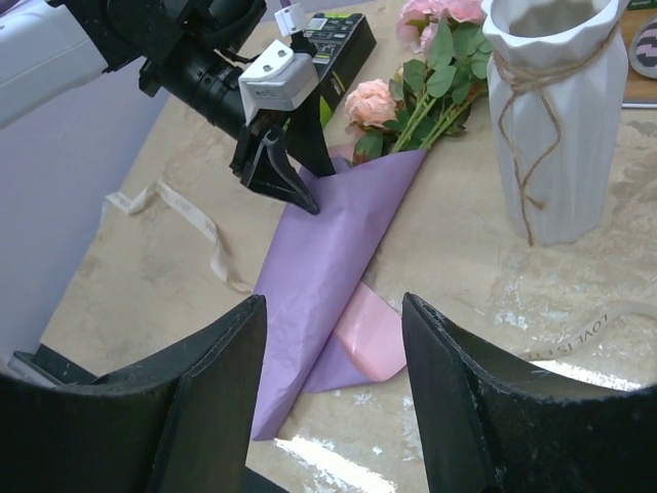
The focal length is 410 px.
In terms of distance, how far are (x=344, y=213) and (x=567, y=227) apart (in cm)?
21.4

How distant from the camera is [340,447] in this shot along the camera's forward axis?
1.319 feet

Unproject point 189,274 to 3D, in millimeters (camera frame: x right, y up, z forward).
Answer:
(-218, -32, 596)

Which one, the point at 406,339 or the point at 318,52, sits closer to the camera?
the point at 406,339

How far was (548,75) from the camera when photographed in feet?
0.71

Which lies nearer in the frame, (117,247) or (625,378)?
(625,378)

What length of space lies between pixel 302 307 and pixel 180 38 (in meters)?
0.27

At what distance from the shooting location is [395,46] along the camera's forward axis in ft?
1.95

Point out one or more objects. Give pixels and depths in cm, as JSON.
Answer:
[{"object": "black box", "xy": [339, 41], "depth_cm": 56.8}, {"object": "vase", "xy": [554, 123], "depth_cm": 23.4}]

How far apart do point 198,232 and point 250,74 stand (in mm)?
370

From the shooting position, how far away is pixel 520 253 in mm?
398

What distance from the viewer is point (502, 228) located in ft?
1.37

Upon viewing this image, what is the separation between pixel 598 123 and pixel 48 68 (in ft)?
1.26

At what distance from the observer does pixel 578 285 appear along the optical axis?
36.4 centimetres

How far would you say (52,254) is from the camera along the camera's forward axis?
0.73 m

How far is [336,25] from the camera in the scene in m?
0.59

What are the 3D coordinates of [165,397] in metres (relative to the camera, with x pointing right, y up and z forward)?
(-0.026, -0.022, 0.062)

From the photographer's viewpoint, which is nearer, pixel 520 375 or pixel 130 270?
pixel 520 375
